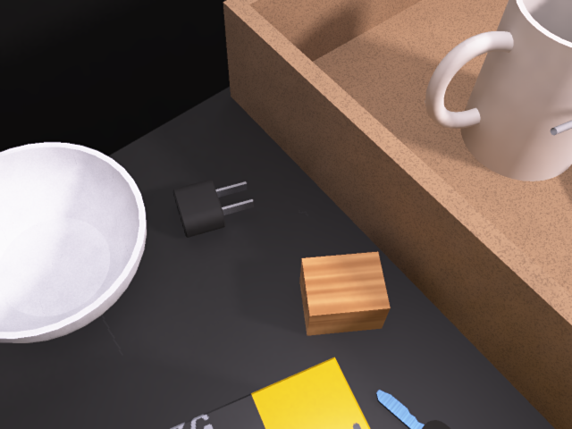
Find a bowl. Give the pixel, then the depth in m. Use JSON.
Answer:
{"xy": [64, 239], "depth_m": 0.337}

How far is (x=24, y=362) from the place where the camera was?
0.304 m

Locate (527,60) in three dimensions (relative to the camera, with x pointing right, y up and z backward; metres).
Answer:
(0.119, 0.076, -0.301)

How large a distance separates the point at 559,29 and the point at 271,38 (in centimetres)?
17.0

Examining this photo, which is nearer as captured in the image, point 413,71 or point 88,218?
point 88,218

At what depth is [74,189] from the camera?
34.0cm

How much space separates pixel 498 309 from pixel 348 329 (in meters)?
0.075

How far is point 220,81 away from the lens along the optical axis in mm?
783

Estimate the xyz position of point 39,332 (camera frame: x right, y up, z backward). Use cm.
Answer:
(-10.9, -5.2, -27.0)

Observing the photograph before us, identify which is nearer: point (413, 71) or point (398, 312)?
point (398, 312)

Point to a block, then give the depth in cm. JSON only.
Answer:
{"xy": [343, 293], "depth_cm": 29.8}

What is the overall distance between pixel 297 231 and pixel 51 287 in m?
0.136

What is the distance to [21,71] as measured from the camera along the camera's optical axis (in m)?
0.574

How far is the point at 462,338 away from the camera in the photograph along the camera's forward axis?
315 millimetres

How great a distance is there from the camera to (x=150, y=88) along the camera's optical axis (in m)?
0.706

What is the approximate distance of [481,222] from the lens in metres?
0.265

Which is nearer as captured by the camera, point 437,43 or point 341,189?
point 341,189

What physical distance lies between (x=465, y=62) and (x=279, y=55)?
0.310ft

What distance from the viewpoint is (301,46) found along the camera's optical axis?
39.4cm
